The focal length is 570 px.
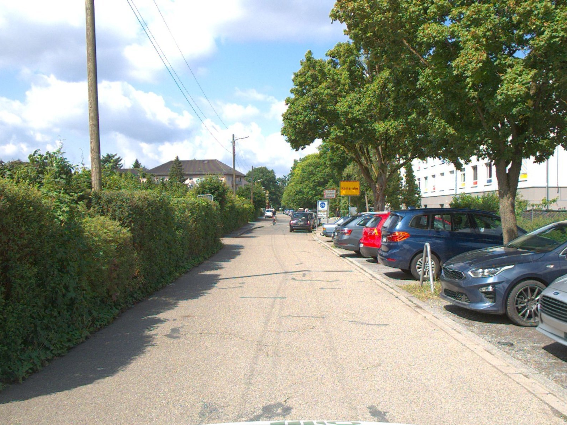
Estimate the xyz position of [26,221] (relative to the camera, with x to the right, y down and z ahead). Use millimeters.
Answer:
(-2460, 86, 5488)

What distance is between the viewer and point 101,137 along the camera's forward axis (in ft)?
35.1

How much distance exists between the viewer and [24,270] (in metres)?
5.42

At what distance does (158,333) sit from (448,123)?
6.95 meters

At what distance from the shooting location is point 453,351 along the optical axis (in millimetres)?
6446

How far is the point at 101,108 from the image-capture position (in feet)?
35.8

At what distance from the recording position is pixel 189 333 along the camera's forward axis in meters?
7.31

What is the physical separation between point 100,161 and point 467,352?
7356mm

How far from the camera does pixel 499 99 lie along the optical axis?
8.84 metres

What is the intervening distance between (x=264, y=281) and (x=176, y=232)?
2528 mm

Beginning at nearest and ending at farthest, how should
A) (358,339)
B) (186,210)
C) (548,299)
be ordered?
1. (548,299)
2. (358,339)
3. (186,210)

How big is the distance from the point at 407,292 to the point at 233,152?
37.3 m

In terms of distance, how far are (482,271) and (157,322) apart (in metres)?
4.64

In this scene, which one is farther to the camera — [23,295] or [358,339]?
[358,339]

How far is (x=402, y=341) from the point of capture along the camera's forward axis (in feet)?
22.7

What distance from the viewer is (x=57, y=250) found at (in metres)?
6.36

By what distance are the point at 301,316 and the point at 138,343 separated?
8.78 ft

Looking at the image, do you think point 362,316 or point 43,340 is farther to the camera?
point 362,316

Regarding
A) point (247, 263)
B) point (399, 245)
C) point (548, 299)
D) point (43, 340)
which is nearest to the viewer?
point (43, 340)

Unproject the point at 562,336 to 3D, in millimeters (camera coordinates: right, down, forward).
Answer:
(2933, 1250, 6018)

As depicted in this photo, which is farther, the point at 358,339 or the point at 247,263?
the point at 247,263

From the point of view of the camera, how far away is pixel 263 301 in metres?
9.89

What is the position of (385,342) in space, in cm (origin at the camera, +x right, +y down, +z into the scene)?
(123, 151, 694)
